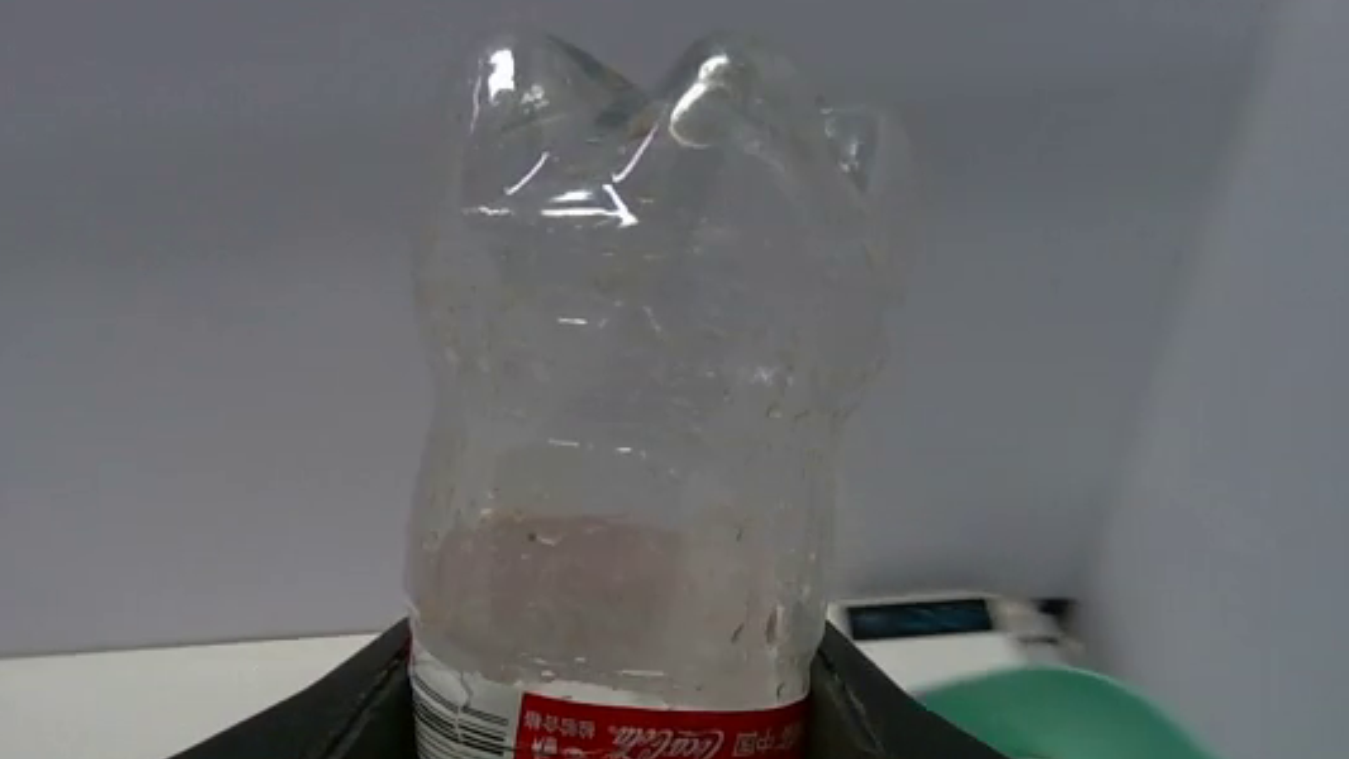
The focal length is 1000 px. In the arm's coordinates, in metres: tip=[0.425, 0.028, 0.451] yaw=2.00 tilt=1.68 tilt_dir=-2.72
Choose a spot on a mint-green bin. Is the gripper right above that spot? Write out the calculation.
Mint-green bin: at (1036, 709)
Where the gripper would land: (621, 633)
Offset right in the picture ~ 0.128 m
Offset up in the picture ~ 0.119 m (measured parallel to the ground, though from here the point appears below the landing spot)
Picture right, in the arm's axes = (cos(yaw), sin(yaw)) = (cos(2.00), sin(2.00)) = (-0.416, 0.909)
Picture up, in the arm's axes = (-sin(yaw), cos(yaw)) = (-0.909, -0.416)
Move = offset right * picture right + offset up * picture up = 0.128 * (-0.416, 0.909) + 0.119 * (-0.909, -0.416) = (-0.161, 0.067) m
New position = tip + move = (0.425, 0.028) + (-0.161, 0.067) = (0.264, 0.095) m
Distance to move = sqrt((-0.161)**2 + 0.067**2) = 0.174 m
Lined up (within 0.02 m)? 0.174 >= 0.02, so no
